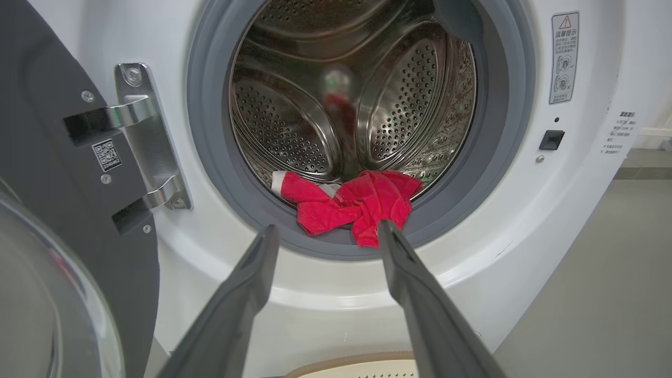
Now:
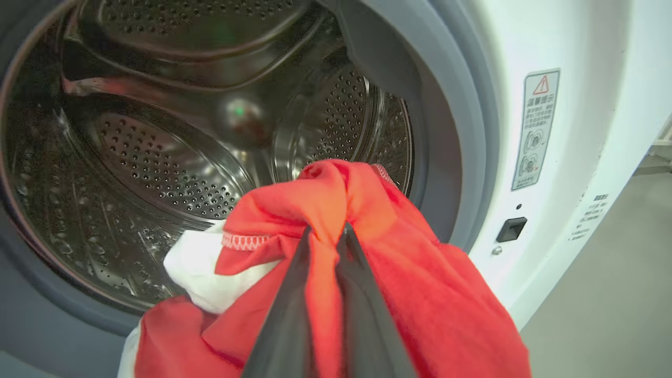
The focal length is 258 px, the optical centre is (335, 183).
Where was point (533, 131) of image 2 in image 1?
[562, 56]
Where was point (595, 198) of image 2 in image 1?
[621, 114]
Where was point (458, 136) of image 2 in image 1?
[505, 55]
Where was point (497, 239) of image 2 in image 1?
[540, 148]
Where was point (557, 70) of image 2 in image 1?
[577, 12]
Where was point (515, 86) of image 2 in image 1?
[545, 22]
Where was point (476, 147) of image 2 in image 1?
[518, 62]
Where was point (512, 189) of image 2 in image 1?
[550, 103]
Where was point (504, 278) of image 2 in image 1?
[548, 187]
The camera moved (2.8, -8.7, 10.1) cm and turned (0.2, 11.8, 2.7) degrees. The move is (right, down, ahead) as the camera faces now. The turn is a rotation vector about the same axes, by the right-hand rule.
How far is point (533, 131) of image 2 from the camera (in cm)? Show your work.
In image 1: (562, 56)
Lens distortion: too large to triangulate
Estimated depth ≈ 14.5 cm
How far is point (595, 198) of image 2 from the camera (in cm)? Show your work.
In image 1: (621, 114)
Lens distortion: too large to triangulate
Estimated depth ≈ 17.6 cm
